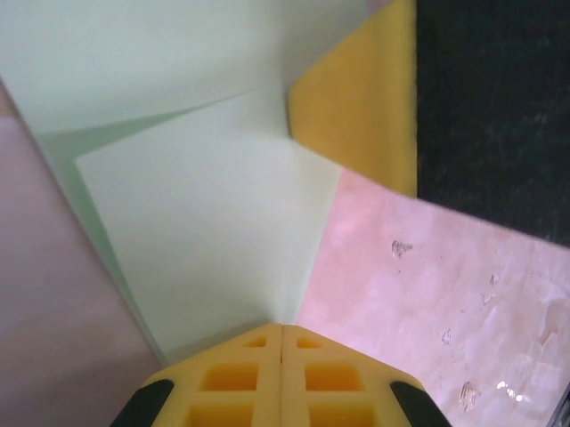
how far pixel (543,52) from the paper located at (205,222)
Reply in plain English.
Looks like 6.7cm.
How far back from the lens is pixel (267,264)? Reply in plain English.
It's 9.2cm away.
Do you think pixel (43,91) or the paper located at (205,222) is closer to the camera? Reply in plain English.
Pixel (43,91) is closer to the camera.
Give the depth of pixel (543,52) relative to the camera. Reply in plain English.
4.3cm or so.
